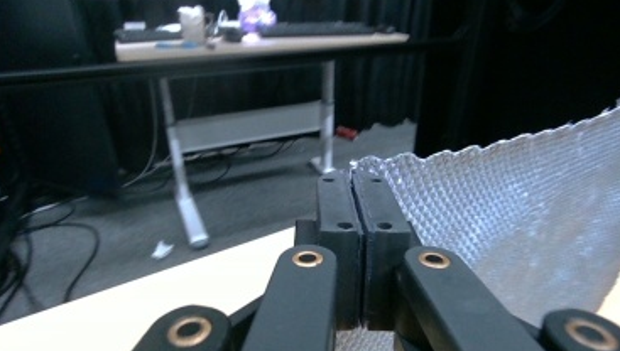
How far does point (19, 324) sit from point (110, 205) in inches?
56.90

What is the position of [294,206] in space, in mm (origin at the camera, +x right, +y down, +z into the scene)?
(-70, 144, 1687)

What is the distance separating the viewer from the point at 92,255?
1.381m

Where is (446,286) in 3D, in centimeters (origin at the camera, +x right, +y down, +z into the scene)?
(2.3, 1.9, 6.2)

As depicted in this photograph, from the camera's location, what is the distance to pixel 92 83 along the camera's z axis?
2.856 ft

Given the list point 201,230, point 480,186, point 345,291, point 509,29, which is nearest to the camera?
point 345,291

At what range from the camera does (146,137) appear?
1831 mm

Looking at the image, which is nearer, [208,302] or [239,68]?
[208,302]

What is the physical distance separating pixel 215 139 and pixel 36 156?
29.74 inches

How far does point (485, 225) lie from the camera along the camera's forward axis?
13.4cm

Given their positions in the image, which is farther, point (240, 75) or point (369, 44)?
point (240, 75)

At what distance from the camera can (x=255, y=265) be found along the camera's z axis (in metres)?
0.455

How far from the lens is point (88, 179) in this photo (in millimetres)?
1476

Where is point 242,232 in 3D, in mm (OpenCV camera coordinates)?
(-279, 234, 1515)

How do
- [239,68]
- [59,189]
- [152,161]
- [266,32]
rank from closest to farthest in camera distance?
[239,68] → [266,32] → [59,189] → [152,161]

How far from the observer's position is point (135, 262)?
1351mm

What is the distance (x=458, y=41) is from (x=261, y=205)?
1.048m

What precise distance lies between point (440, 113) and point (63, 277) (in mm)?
1506

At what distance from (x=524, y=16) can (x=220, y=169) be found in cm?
149.8

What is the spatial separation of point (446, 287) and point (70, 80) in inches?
39.55

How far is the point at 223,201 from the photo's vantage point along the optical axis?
1705mm

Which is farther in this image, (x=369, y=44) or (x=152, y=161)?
(x=152, y=161)

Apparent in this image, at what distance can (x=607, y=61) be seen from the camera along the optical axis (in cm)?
86.0
